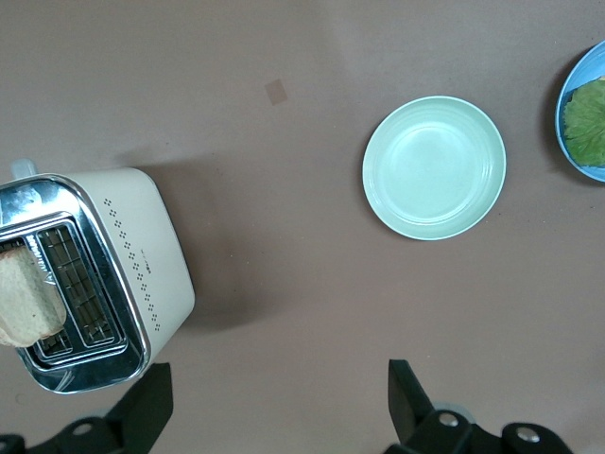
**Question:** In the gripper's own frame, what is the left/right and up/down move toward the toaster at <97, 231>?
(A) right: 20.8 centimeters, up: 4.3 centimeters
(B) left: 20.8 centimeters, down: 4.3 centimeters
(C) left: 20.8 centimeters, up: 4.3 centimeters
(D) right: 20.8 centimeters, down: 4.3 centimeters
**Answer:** (C)

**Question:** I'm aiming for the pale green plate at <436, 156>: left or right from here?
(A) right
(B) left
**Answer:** (A)

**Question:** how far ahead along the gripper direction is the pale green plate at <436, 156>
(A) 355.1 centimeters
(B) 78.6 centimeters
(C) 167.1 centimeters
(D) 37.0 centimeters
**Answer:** (D)

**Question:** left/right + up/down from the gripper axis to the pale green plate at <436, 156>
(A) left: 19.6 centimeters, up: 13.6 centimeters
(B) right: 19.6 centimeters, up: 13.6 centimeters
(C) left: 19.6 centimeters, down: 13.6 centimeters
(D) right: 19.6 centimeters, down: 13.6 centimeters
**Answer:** (B)

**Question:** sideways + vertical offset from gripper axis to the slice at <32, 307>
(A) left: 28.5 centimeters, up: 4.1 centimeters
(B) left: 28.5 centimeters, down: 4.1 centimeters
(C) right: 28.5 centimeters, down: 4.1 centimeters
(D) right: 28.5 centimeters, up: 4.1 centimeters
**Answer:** (B)

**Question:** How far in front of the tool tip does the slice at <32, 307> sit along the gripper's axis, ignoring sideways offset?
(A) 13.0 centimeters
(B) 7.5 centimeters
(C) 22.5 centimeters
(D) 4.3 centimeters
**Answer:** (C)

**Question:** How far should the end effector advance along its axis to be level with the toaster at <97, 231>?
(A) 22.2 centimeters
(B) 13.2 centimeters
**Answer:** (A)

